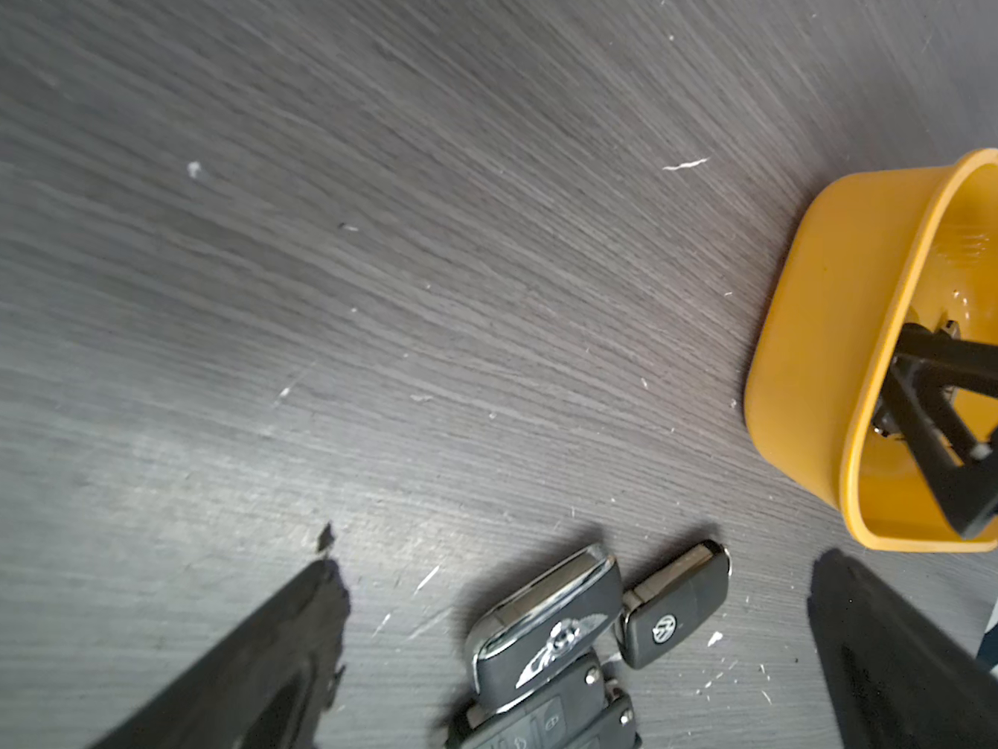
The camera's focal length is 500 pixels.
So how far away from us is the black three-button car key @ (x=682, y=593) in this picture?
22.7 cm
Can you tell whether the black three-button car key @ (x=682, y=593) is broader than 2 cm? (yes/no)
yes
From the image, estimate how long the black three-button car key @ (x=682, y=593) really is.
6.5 cm
